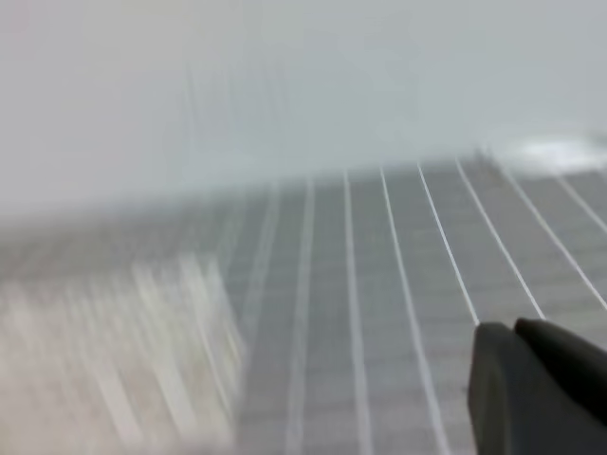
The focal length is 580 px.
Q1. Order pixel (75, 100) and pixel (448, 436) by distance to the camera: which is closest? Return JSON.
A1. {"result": "pixel (448, 436)"}

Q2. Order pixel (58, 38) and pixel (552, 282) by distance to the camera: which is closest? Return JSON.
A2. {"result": "pixel (552, 282)"}

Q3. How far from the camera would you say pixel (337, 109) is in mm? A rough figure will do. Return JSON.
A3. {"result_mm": 758}

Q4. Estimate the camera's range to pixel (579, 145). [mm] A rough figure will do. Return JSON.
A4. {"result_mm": 697}

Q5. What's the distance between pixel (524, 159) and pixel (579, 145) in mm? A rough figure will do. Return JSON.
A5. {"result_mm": 72}

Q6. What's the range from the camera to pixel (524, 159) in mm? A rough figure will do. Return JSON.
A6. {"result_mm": 688}

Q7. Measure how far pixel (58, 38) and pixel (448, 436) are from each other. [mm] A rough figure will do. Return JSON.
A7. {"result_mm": 679}

